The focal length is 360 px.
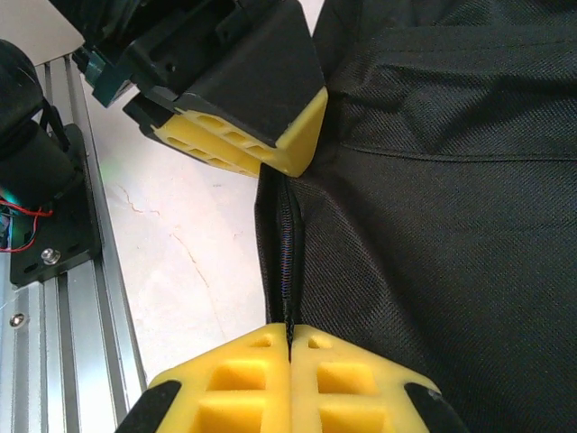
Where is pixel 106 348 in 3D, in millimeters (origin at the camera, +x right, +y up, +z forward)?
(-121, -89, 236)

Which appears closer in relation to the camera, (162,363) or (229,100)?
(229,100)

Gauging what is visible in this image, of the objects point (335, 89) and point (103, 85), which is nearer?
point (103, 85)

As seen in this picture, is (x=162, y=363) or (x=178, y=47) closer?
(x=178, y=47)

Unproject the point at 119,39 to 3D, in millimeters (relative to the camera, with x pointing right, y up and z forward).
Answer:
(-53, 56, 111)

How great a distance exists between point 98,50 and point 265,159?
2.65 inches

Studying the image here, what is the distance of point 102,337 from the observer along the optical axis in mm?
242

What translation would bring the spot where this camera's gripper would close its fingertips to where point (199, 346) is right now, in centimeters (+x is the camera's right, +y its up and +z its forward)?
(-5.7, -4.9, 13.1)

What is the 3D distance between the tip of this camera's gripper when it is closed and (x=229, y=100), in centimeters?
7.9

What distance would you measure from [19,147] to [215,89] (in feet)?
0.813

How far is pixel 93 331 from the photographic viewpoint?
0.246 metres

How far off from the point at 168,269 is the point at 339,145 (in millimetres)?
155

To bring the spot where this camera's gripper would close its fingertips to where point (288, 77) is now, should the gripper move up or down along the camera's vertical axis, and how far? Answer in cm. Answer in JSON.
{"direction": "up", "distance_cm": 8.6}

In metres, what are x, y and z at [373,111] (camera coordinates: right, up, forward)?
(0.050, 0.061, 0.204)

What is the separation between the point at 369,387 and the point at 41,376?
9.91 inches

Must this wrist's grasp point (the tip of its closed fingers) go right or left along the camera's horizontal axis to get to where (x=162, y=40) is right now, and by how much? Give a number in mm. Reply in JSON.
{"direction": "left", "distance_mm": 39}

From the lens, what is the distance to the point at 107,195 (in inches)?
12.97

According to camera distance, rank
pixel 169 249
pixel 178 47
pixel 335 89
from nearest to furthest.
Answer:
pixel 178 47
pixel 335 89
pixel 169 249

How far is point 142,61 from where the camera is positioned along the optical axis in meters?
0.107

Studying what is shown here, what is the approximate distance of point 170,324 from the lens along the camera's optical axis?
23.8 centimetres

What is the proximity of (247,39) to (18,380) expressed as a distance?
0.260 meters

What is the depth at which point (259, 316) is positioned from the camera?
22.9 cm

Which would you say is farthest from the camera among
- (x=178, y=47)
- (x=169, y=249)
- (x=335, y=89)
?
(x=169, y=249)

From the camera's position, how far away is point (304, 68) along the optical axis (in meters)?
0.136

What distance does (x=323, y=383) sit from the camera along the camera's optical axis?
72 millimetres

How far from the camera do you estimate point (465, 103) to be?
0.603 feet

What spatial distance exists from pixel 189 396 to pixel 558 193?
0.606 ft
